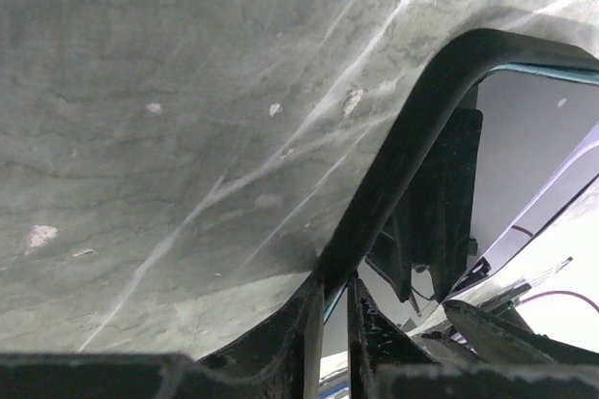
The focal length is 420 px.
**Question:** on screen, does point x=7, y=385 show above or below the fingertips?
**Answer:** below

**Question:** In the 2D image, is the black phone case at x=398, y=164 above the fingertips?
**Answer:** yes

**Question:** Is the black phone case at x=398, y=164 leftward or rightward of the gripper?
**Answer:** right

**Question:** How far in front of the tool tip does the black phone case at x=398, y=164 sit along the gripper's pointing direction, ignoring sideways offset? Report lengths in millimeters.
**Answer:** approx. 6 millimeters

